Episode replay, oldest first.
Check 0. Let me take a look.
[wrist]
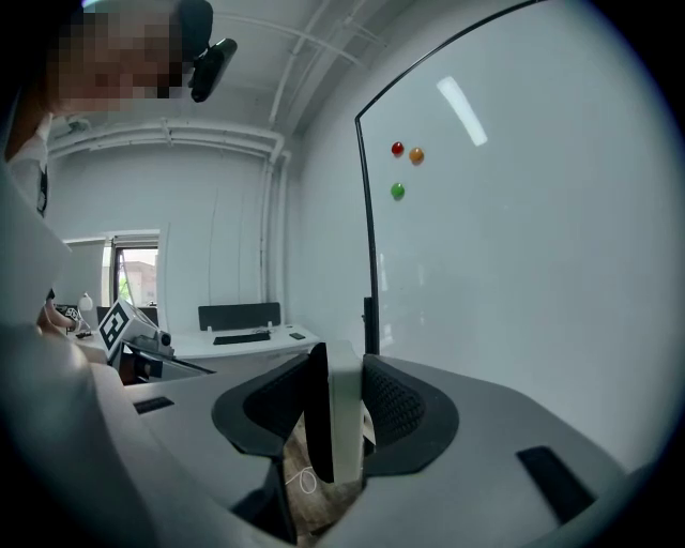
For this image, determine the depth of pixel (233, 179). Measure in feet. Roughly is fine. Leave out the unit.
5

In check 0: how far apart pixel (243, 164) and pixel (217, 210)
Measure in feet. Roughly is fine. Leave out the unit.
2

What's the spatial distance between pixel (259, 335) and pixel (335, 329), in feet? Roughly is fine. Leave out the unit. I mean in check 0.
2

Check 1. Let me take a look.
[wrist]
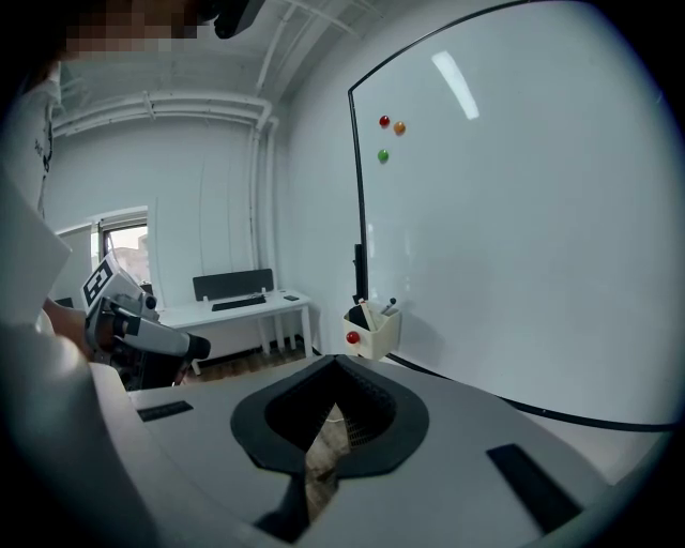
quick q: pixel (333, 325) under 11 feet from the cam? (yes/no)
Yes.

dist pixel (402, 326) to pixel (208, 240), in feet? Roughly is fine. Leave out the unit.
6

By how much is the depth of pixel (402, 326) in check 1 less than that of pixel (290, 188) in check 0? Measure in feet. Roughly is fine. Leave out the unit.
5

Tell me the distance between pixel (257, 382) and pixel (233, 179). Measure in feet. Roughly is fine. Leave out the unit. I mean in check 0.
7

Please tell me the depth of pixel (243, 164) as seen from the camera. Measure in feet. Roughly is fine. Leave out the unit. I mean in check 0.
5

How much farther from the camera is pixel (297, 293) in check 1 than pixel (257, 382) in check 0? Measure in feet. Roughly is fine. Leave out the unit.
5

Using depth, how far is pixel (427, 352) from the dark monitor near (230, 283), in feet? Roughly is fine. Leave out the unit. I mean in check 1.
5

